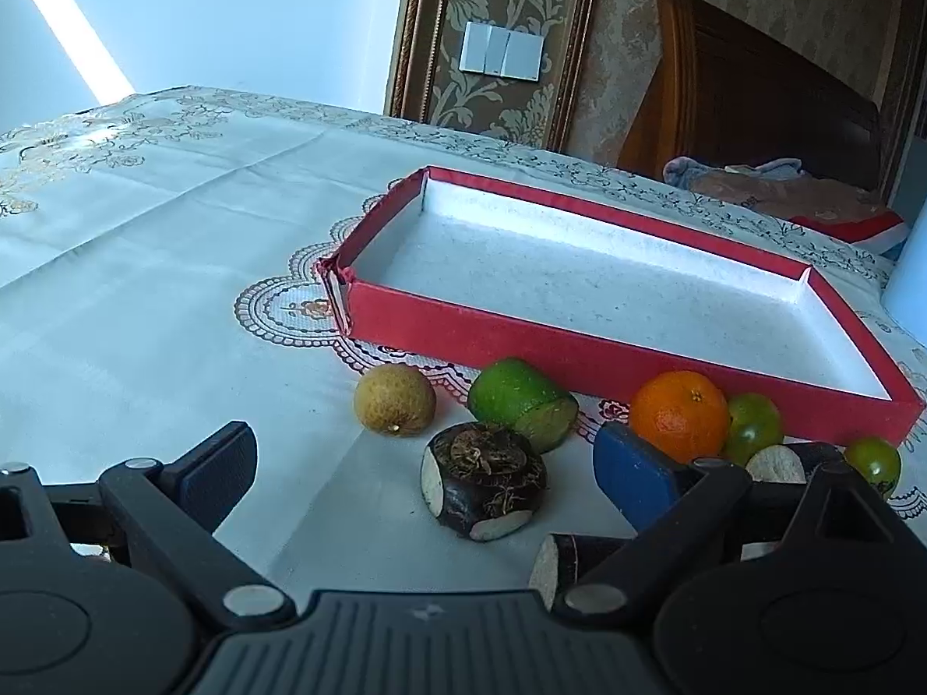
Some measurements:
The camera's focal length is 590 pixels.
Split the photo with one vertical cut so the cut green lime and the green tomato at pixel column 753, row 429 land in different parts: is the green tomato at pixel column 753, row 429 in the right or left part? right
If the wrist camera were aimed at the cut green lime, which way should it pan to aim at the green tomato at pixel column 753, row 429, right or left? right
If columns are counted from the image's left edge, is the orange mandarin at pixel column 679, row 415's column number minus the tan longan's negative or positive? positive
Put a dot at the midpoint of the tan longan and the orange mandarin at pixel column 679, row 415: is the orange mandarin at pixel column 679, row 415 to the dot's right or left? right
